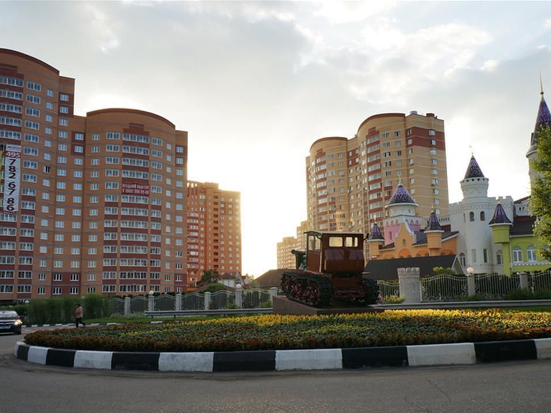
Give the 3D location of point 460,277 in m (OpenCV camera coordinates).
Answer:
(12.91, 4.93, 33.21)

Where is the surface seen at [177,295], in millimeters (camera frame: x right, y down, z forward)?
(-7436, 6787, 36535)

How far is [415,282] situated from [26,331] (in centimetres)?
2391

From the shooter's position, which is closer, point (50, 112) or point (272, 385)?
point (272, 385)

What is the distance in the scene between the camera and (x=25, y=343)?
10453 mm

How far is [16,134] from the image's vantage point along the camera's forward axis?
75151mm

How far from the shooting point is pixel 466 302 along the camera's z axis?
27.5 m

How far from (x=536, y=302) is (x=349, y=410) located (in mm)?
25710

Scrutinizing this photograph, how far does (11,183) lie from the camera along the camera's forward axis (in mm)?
70124

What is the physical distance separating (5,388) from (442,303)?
25.8 m

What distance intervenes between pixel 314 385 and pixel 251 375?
4.37 feet

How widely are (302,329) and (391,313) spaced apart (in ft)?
15.0

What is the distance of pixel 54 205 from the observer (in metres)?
79.8

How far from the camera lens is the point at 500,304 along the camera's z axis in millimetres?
27367

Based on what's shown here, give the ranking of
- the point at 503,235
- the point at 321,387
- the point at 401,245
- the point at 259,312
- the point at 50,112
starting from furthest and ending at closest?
1. the point at 50,112
2. the point at 401,245
3. the point at 503,235
4. the point at 259,312
5. the point at 321,387

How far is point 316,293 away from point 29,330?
19.2m

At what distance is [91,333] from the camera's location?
35.3 feet

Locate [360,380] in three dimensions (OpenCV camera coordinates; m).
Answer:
(1.12, 2.32, 6.35)

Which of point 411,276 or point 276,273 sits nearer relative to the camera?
point 411,276

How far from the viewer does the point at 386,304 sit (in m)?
29.4

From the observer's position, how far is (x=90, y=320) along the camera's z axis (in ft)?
112

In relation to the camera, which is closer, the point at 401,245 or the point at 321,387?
the point at 321,387

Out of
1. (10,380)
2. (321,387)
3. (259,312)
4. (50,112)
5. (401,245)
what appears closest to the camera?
(321,387)
